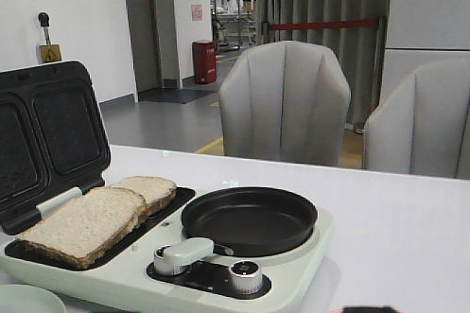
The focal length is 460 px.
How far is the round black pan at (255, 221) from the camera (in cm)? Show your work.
Real size ≈ 15.7 cm
Edges: (182, 222), (315, 222)
Size in the image = 315 − 182 = 133 px
Depth = focal length × real size / size in the image = 460 × 15.7 / 133 = 54.3 cm
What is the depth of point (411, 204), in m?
0.760
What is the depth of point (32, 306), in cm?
51.8
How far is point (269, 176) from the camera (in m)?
0.905
